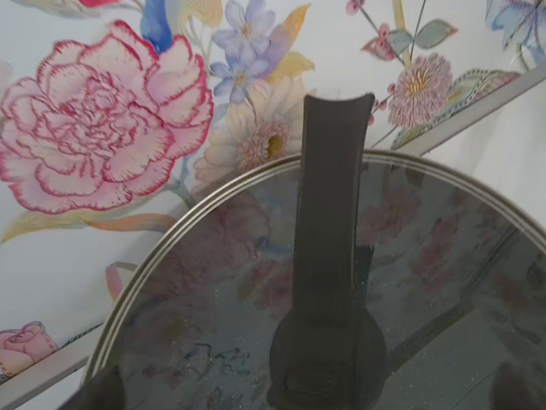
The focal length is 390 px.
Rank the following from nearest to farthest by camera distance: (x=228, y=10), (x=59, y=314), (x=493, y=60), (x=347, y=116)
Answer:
(x=347, y=116)
(x=228, y=10)
(x=59, y=314)
(x=493, y=60)

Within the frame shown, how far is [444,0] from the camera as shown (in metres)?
0.351

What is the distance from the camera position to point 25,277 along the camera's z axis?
0.342 m

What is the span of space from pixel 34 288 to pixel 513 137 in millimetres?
467

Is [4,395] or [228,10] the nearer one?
[228,10]

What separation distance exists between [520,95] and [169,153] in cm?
38.3

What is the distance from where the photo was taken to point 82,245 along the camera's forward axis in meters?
0.346

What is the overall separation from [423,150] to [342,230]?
0.274 metres

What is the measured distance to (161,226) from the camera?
37.0cm

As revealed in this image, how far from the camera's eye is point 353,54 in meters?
0.344

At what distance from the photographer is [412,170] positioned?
290 mm

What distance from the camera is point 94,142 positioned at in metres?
0.293

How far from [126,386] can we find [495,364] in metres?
0.236

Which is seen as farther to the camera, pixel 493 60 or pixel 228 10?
pixel 493 60

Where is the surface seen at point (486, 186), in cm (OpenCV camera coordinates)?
(14.9, -1.2, 25.9)

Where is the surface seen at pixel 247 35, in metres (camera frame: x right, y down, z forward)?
(-0.018, -0.120, 0.290)

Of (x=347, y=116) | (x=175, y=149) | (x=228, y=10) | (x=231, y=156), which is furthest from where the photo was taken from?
(x=231, y=156)

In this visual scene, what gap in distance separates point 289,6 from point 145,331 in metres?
0.244

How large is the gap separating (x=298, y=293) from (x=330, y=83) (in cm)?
22.0

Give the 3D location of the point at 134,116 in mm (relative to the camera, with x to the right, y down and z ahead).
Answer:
(-99, -62, 294)

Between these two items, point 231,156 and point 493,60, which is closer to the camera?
point 231,156

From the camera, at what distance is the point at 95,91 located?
27.1 centimetres

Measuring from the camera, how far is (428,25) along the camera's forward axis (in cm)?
36.2
